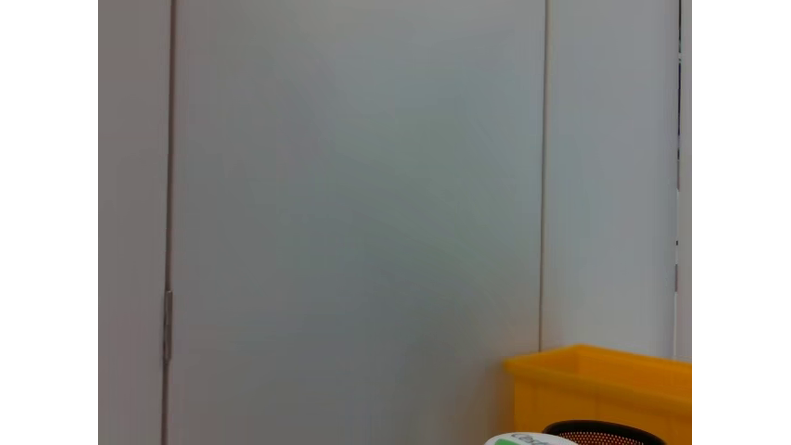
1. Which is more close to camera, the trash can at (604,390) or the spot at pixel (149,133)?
the spot at pixel (149,133)
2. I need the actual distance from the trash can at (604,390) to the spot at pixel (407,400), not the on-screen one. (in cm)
17 centimeters
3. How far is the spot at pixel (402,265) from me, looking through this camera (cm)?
48 centimeters
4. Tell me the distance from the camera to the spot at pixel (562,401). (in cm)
52 centimeters
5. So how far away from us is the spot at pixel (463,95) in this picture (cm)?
53 centimeters
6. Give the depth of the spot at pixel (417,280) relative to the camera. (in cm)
50 centimeters
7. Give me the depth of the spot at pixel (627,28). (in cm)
77 centimeters
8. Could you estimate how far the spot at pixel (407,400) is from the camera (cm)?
49 centimeters
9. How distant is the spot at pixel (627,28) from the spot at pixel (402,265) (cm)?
52 centimeters
